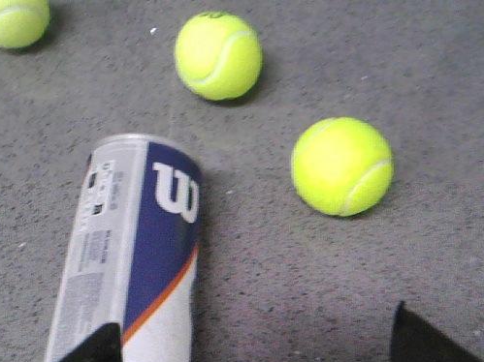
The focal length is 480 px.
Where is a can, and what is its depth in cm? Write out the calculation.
Pixel: (132, 254)
Edges: (58, 294), (190, 303)
Apparent span = √((190 - 58)² + (303 - 294)²) = 132 px
Physical span ≈ 7.0 cm
Depth = focal length × physical span / apparent span = 480 × 7.0 / 132 = 25.5 cm
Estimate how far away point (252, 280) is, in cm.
32.3
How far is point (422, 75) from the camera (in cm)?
41.7
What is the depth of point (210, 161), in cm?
37.1
